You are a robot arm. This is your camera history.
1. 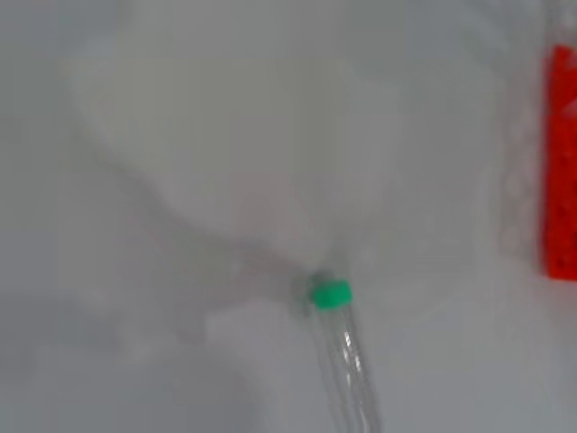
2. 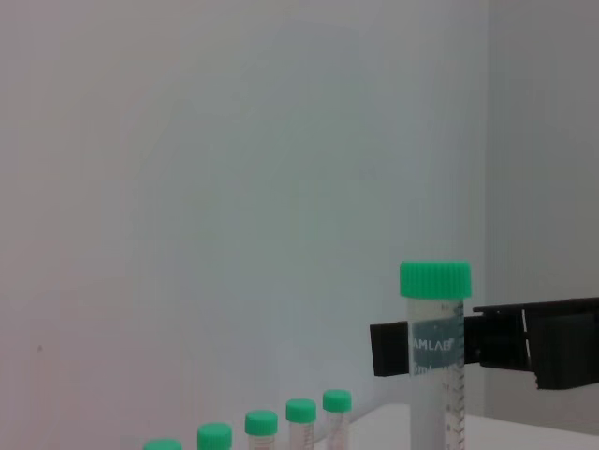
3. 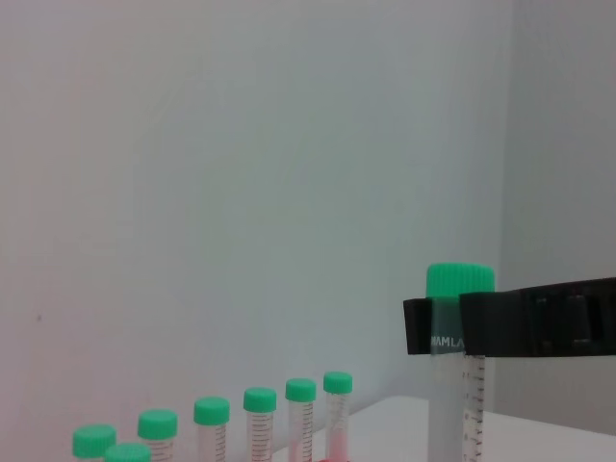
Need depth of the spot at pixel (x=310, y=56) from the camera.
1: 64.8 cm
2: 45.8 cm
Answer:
1
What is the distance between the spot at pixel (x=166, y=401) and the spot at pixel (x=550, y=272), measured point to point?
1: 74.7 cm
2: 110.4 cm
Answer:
1
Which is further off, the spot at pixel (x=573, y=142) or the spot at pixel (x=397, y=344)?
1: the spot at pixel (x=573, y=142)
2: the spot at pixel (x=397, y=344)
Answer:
1
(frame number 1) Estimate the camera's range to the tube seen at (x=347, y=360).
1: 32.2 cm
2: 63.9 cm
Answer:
1
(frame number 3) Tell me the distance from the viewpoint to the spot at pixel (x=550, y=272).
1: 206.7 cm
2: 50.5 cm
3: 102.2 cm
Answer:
3
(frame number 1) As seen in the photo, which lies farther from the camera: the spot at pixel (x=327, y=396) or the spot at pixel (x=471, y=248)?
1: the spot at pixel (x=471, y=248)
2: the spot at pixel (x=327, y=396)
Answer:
1
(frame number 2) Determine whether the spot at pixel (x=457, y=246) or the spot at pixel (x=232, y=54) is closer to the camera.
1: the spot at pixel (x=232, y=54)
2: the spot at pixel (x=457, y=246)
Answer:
1
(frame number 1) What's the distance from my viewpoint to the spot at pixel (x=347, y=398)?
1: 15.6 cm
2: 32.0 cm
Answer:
2
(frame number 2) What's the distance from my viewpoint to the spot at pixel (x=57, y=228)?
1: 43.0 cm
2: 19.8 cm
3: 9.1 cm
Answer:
1
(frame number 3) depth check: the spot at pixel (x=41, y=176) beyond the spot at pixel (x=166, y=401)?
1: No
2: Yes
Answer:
1
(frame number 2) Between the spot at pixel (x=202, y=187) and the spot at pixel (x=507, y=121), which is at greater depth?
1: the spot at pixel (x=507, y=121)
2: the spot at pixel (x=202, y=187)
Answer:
1
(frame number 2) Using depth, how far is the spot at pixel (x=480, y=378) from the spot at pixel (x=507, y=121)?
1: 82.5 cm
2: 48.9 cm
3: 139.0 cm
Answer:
2
